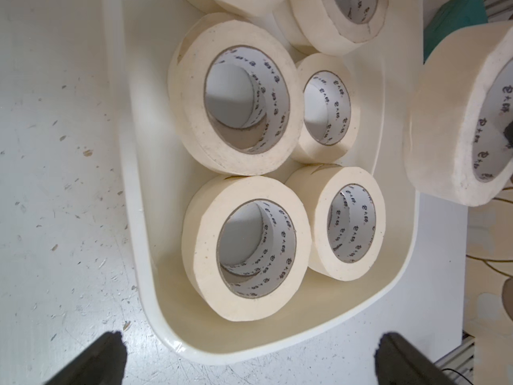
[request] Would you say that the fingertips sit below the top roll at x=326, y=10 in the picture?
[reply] Yep.
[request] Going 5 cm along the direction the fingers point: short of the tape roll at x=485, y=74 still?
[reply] Yep
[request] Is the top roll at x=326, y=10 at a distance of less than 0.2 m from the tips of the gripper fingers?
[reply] Nope
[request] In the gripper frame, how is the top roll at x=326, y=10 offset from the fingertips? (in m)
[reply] Shift 0.071 m right, 0.120 m up and 0.240 m forward.
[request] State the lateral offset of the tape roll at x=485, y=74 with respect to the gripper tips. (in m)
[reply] That's 0.139 m right.
